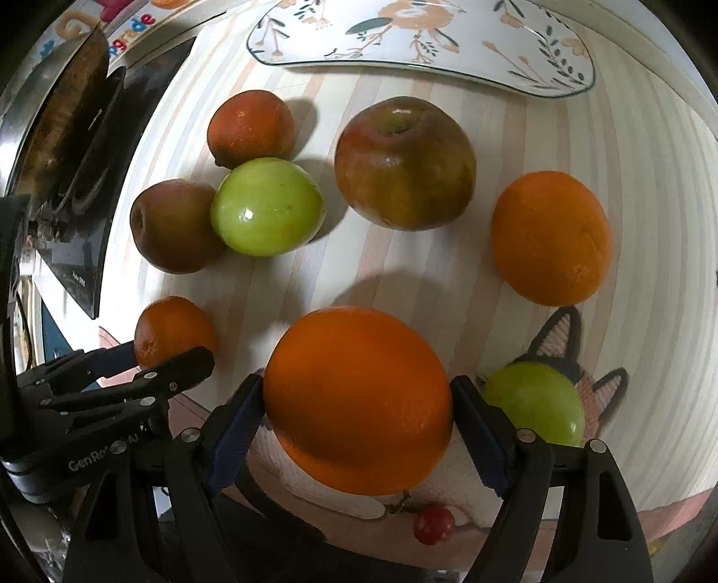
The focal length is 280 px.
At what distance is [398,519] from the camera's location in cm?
15.3

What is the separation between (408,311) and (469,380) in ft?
0.189

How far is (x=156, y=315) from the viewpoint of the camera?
0.136 meters

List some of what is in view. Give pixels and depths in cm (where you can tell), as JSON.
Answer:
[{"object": "big red apple", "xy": [404, 163], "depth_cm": 9.4}, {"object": "knitted cat-shaped basket", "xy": [565, 340], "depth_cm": 12.8}, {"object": "black appliance", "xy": [143, 119]}, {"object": "white floral plate", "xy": [422, 40]}, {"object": "bright orange", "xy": [549, 237], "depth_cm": 8.8}, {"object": "green apple", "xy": [266, 206], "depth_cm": 11.6}]

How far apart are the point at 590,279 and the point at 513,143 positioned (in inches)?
3.86

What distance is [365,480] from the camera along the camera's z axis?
0.087m

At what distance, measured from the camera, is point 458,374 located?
0.144 meters

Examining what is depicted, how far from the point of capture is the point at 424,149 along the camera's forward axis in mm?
91

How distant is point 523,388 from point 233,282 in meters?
0.181

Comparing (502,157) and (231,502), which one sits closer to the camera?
(502,157)

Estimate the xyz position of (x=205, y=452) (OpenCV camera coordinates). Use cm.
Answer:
(-4.3, 4.2, 6.3)

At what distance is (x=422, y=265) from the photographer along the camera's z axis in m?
0.146

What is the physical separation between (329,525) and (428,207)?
0.227 metres

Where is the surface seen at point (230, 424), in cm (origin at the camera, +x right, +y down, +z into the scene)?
(-4.0, 3.8, 7.6)

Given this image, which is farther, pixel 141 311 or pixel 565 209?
pixel 141 311

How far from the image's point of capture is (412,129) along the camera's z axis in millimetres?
91

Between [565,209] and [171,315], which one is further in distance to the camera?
[171,315]

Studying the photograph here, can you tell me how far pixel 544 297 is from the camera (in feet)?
0.334
